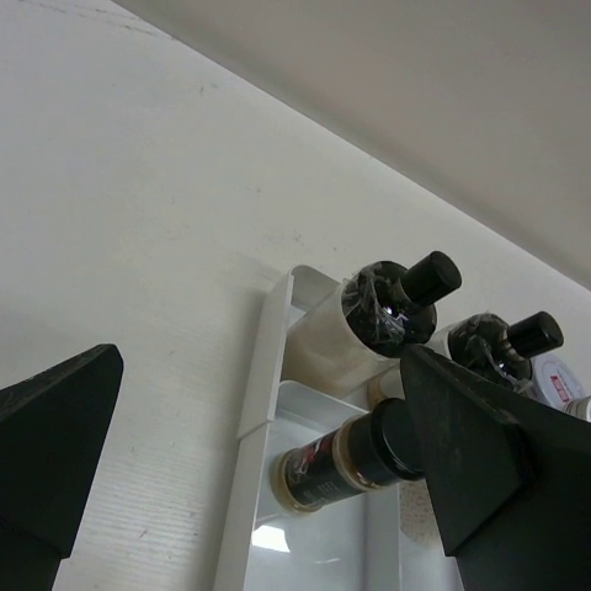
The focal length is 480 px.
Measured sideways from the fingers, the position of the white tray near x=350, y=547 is 0.054 meters right.
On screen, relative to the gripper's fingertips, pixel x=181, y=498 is lower.
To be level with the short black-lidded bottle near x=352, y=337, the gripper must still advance 0.082 meters.
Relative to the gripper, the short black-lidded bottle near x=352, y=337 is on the right.
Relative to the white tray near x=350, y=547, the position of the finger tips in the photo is higher.
